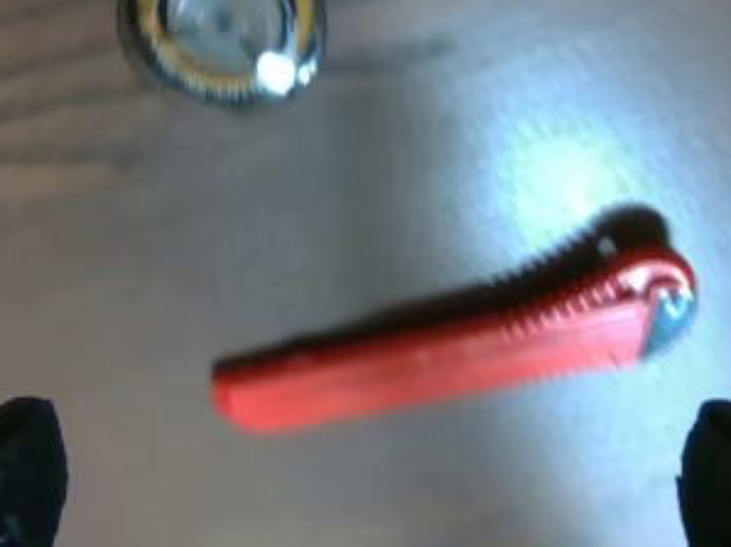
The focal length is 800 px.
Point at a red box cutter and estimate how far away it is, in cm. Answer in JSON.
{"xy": [602, 322], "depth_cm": 22.8}
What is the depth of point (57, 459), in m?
0.097
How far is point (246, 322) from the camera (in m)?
0.242
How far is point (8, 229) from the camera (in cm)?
22.2
